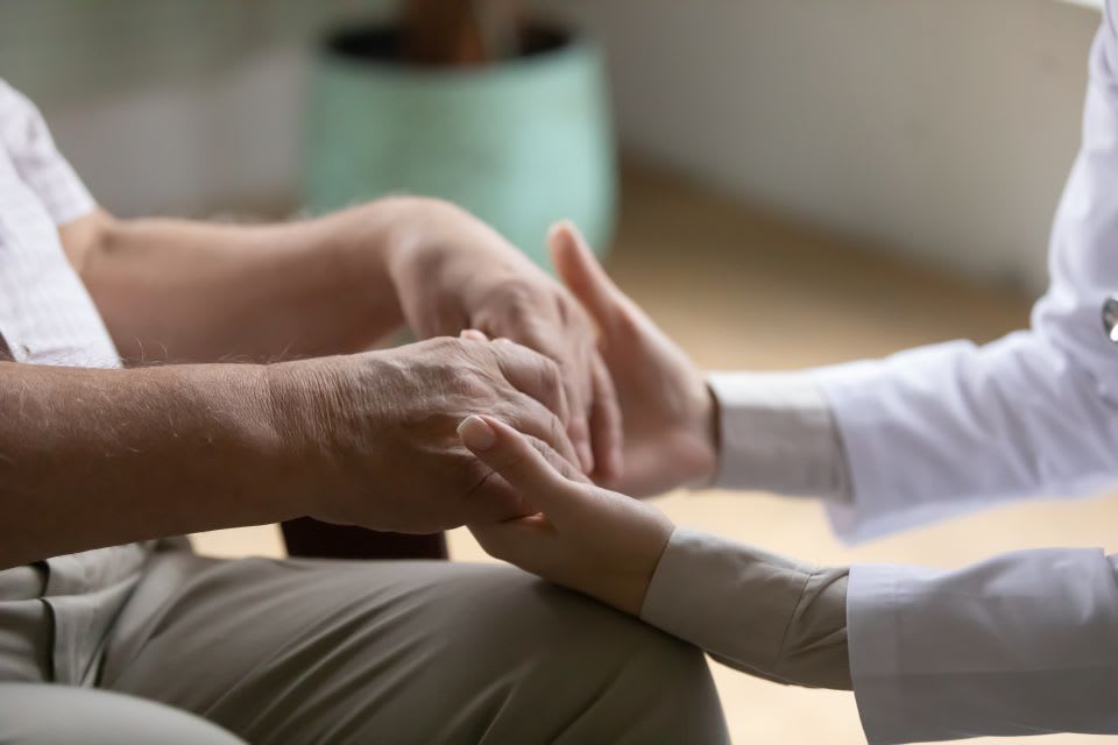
[request] depth from camera for the mint green planter at (466, 136)
(in m)
[reply] The camera is 2.38 meters from the mint green planter at (466, 136).
[request] In this picture, how far from the camera is the point at (598, 196), in m?
[reply] About 2.52 meters from the camera.
[request] Less than 0.87 meters from the camera: is that where the point at (512, 616) is? True or false?
[reply] False.
[request] What's the distance from my viewpoint to the point at (90, 135), in m?
[reply] Estimated at 2.69 meters.
